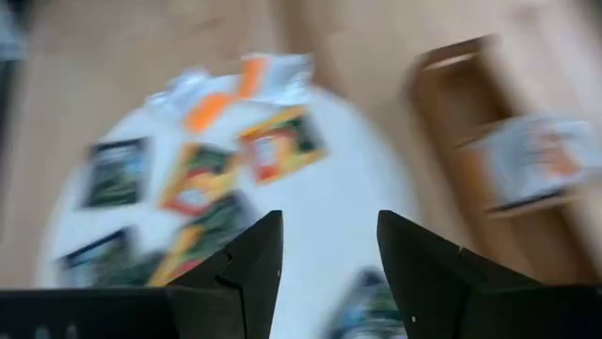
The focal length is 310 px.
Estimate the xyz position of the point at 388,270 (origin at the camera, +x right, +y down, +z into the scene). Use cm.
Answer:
(2.6, 3.2, 9.6)

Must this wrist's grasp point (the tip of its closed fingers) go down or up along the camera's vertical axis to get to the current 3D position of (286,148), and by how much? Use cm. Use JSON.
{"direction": "up", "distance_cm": 4.3}

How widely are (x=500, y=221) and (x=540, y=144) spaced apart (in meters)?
0.086

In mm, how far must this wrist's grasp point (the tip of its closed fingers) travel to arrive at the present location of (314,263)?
191

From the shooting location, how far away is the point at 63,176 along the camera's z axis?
34.0cm

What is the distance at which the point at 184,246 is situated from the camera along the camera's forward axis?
0.971 ft

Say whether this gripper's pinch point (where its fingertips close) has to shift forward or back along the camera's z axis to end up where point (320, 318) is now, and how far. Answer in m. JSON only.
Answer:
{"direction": "forward", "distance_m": 0.161}

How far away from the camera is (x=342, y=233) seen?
29.5cm

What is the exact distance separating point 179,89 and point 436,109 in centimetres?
28.9

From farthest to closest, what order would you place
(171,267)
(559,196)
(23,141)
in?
(23,141) → (171,267) → (559,196)

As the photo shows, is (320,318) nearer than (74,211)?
Yes

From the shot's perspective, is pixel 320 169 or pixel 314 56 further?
pixel 314 56

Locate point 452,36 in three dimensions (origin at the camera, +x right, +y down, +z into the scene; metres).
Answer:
(0.180, -0.163, 0.367)

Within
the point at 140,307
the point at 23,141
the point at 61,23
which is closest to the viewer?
the point at 140,307

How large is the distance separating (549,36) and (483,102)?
0.465 feet

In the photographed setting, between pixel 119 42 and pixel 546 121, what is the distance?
48.6cm

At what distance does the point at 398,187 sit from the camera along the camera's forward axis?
0.308 m

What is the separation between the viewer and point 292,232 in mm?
299

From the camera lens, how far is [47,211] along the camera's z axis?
1.073 feet

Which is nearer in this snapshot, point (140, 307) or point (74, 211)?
point (140, 307)

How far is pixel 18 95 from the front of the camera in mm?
387

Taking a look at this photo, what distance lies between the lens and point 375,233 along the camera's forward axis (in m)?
0.293

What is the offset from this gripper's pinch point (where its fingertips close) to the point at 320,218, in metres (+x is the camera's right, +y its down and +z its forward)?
(0.005, 0.029, 0.192)

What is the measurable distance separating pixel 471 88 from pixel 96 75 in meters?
0.452

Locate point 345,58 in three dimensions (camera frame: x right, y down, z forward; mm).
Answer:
(50, -135, 368)

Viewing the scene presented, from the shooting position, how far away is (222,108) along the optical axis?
1.163ft

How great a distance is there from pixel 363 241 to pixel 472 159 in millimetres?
128
